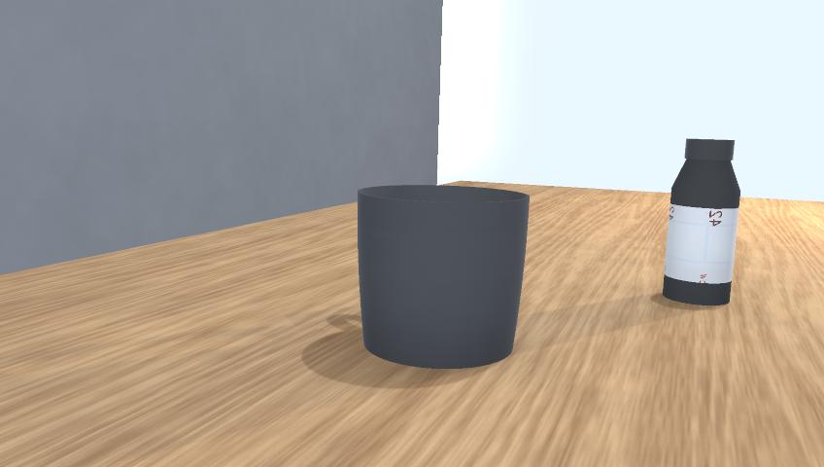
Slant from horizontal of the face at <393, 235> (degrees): 89
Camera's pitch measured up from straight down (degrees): 81
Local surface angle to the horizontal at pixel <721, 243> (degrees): 90
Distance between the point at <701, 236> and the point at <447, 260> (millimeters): 222
